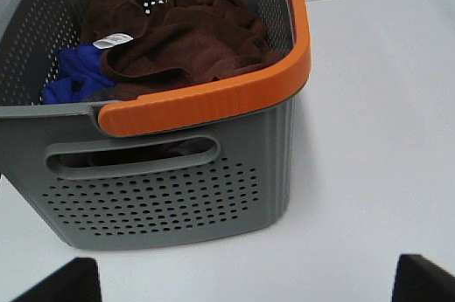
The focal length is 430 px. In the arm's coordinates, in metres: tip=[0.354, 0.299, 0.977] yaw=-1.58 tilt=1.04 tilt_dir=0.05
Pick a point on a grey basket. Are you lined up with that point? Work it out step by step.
Grey basket: at (168, 202)
Where the gripper would land if it went straight down: below the image
Gap right in the image ≈ -0.076 m
Gap up in the image ≈ 0.153 m
Image right, in the arm's axes = (cos(yaw), sin(yaw)) = (cos(-1.58), sin(-1.58)) = (-0.009, -1.000)
Image up, in the arm's axes = (-sin(yaw), cos(yaw)) = (1.000, -0.009)
Move = gap right × image right + gap up × image up = -0.076 × (-0.009, -1.000) + 0.153 × (1.000, -0.009) = (0.154, 0.075) m
New position = tip + move = (0.354, 0.299) + (0.154, 0.075) = (0.508, 0.374) m
Distance to move = √(0.154² + 0.075²) = 0.171 m
Lined up (within 0.02 m)? 0.171 ≥ 0.02, so no
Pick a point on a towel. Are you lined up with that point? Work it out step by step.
Towel: at (185, 40)
Where the gripper would land if it went straight down: below the image
Gap right in the image ≈ -0.077 m
Gap up in the image ≈ 0.355 m
Image right, in the arm's axes = (cos(yaw), sin(yaw)) = (cos(-1.58), sin(-1.58)) = (-0.009, -1.000)
Image up, in the arm's axes = (-sin(yaw), cos(yaw)) = (1.000, -0.009)
Move = gap right × image right + gap up × image up = -0.077 × (-0.009, -1.000) + 0.355 × (1.000, -0.009) = (0.356, 0.074) m
New position = tip + move = (0.354, 0.299) + (0.356, 0.074) = (0.710, 0.373) m
Distance to move = √(0.356² + 0.074²) = 0.364 m
Lined up (within 0.02 m)? 0.364 ≥ 0.02, so no
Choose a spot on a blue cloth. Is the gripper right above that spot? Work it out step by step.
Blue cloth: at (70, 73)
Where the gripper would land if it went straight down: below the image
Gap right in the image ≈ -0.205 m
Gap up in the image ≈ 0.331 m
Image right, in the arm's axes = (cos(yaw), sin(yaw)) = (cos(-1.58), sin(-1.58)) = (-0.009, -1.000)
Image up, in the arm's axes = (-sin(yaw), cos(yaw)) = (1.000, -0.009)
Move = gap right × image right + gap up × image up = -0.205 × (-0.009, -1.000) + 0.331 × (1.000, -0.009) = (0.333, 0.202) m
New position = tip + move = (0.354, 0.299) + (0.333, 0.202) = (0.687, 0.501) m
Distance to move = √(0.333² + 0.202²) = 0.389 m
Lined up (within 0.02 m)? 0.389 ≥ 0.02, so no
